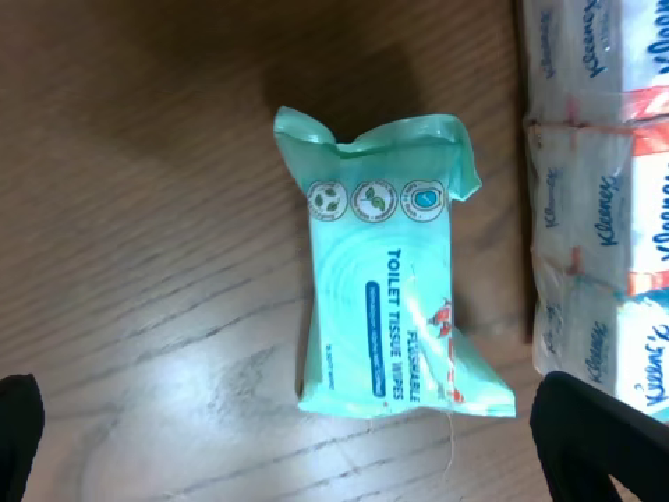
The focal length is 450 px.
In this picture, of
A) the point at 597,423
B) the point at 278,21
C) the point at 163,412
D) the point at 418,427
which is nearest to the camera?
the point at 597,423

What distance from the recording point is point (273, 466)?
0.696ft

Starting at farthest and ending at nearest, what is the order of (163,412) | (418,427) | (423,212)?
(418,427) → (163,412) → (423,212)

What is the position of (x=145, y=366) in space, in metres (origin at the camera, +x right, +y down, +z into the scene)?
(-0.082, 0.050, 0.189)

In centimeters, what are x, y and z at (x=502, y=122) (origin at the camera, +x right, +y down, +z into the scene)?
(6.9, -5.3, 19.4)

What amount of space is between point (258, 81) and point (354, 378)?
0.390 feet

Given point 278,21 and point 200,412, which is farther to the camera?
point 200,412

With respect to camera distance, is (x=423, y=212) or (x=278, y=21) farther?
(x=278, y=21)

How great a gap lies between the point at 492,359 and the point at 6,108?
0.758 ft

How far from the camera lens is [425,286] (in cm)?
15.0

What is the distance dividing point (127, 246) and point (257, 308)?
0.060m

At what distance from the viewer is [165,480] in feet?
0.668

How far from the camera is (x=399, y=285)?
5.92 inches

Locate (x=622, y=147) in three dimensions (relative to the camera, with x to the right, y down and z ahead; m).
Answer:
(0.086, -0.031, 0.144)

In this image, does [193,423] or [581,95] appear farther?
[193,423]

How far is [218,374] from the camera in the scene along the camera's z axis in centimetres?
19.6

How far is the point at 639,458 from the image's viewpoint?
0.236ft

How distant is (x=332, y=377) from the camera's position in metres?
0.174

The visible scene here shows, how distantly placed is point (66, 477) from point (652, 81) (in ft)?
0.879

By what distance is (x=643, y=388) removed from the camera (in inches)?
6.37

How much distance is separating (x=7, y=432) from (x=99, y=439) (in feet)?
0.435

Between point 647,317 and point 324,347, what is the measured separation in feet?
0.350

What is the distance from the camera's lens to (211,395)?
19.8 centimetres
